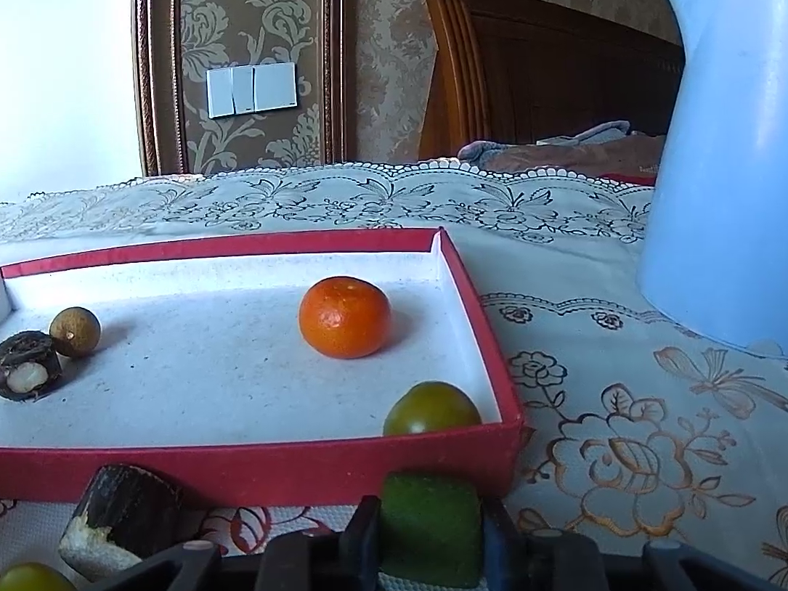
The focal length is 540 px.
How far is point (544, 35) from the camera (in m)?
1.204
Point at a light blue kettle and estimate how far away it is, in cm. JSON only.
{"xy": [757, 229], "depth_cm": 26.0}
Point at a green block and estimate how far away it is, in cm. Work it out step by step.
Location: (430, 518)
Endpoints: (427, 583), (435, 475)
Size in the image = sqrt((435 - 427)^2 + (583 - 475)^2) = 108 px
Physical size: about 2.8 cm
Distance = focal length * physical size / size in the image = 540 * 2.8 / 108 = 14.0 cm
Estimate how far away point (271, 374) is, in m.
0.244
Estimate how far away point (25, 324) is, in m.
0.286
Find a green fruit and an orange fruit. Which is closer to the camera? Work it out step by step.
Green fruit: at (433, 406), depth: about 18.1 cm
Orange fruit: at (345, 314), depth: about 24.1 cm
Compare the depths: 18.1 < 24.1
Closer: green fruit
